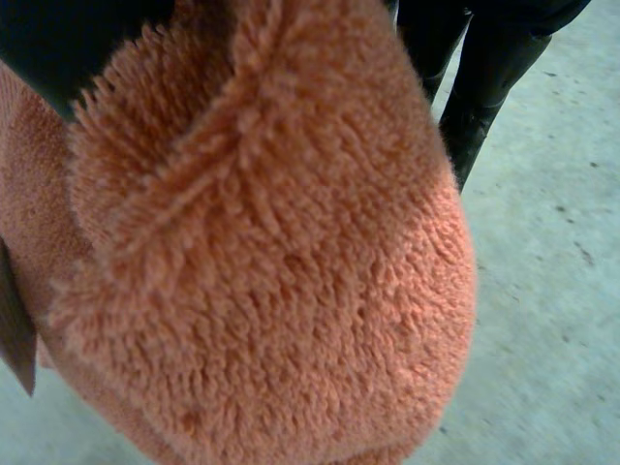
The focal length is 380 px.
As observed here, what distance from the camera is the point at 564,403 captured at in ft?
1.501

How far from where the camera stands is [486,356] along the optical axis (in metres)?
0.472

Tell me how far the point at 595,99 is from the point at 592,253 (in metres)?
0.346

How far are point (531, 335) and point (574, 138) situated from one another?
0.389 m

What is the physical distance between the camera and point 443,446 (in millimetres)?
421

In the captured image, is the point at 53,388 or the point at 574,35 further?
the point at 574,35

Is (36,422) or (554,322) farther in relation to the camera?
(554,322)

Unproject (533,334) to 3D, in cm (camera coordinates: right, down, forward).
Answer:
(29.5, 13.7, 49.2)

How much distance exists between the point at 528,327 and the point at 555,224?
0.596 feet

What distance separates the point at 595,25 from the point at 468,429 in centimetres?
89.7

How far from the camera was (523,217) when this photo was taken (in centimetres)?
57.4

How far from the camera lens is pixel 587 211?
595mm

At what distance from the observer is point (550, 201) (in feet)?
1.950

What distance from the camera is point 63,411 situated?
392 millimetres

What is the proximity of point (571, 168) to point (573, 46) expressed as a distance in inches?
13.21

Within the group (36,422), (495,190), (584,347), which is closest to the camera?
(36,422)

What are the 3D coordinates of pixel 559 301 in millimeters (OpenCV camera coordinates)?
(347, 99, 519)

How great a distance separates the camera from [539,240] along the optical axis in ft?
1.833

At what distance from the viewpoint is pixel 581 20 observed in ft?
2.709

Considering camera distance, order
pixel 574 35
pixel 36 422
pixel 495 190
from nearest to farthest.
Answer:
pixel 36 422 < pixel 495 190 < pixel 574 35

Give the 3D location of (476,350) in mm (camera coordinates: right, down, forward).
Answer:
(212, 151, 474)

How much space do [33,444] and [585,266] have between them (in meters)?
0.717

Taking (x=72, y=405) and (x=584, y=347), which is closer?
(x=72, y=405)
